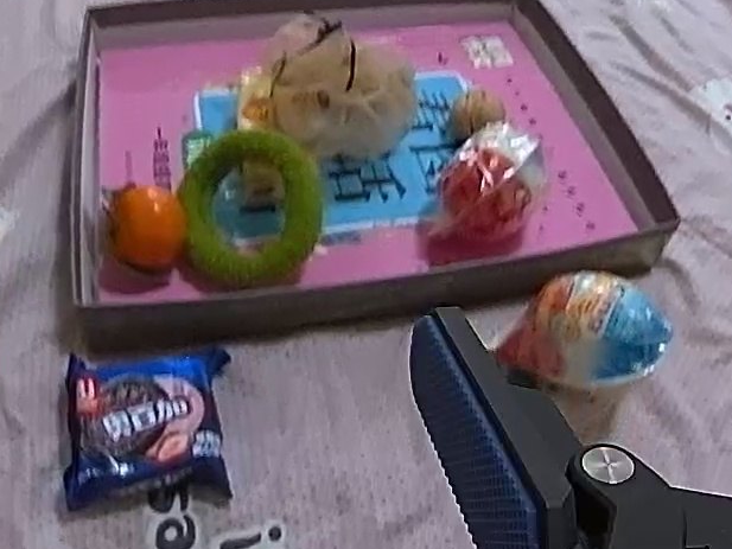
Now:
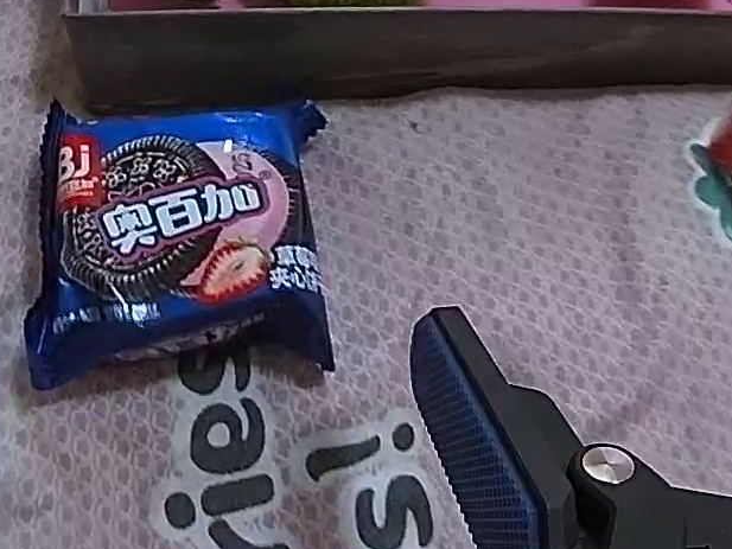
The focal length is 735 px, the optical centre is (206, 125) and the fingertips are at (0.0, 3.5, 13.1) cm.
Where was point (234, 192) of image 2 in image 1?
[173, 404]
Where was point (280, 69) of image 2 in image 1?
[204, 326]
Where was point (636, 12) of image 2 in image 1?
[434, 271]
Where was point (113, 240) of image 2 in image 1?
[108, 432]
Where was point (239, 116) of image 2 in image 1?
[177, 360]
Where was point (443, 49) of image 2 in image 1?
[307, 307]
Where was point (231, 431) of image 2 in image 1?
[177, 531]
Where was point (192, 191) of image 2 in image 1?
[150, 404]
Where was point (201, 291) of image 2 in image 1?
[156, 458]
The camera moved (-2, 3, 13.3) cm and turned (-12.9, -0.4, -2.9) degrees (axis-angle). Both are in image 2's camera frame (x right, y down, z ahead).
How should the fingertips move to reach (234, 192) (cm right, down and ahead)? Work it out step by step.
In image 1: (173, 404)
Lens distortion: small
Corrected for the turn = (173, 404) rotated by (12.9, 0.4, 2.9) degrees = (171, 225)
Disparity in x = 171 - 234 = -63 px
Pixels from centre = 171 - 206 = -35 px
Depth = (focal length * move right - pixels from centre * move ahead) / disparity = (735 * (-2) - (-35) * 13.3) / (-63) = (-1470 - (-465.5)) / (-63) = -1004.5 / (-63) = 15.9 cm
Right of the camera = (x - centre x) * depth / focal length = (234 - 206) * 15.9 / 735 = 0.6 cm
Down from the camera = (y - centre y) * depth / focal length = (192 - 125) * 15.9 / 735 = 1.4 cm
Offset = (right, down, depth) - fingertips = (0.6, 1.4, 15.9) - (0.0, 3.5, 13.1) = (0.6, -2.1, 2.8) cm
Is that point where the fingertips would close? no
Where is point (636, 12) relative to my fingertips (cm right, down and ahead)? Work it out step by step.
In image 1: (434, 271)
Lens distortion: too large to triangulate
Estimated depth: about 17.8 cm
Right of the camera: about 12.0 cm
Down from the camera: about -3.2 cm
Offset = (right, down, depth) - fingertips = (12.0, -3.2, 17.8) - (0.0, 3.5, 13.1) = (12.0, -6.7, 4.7) cm
Is that point where the fingertips would close? no
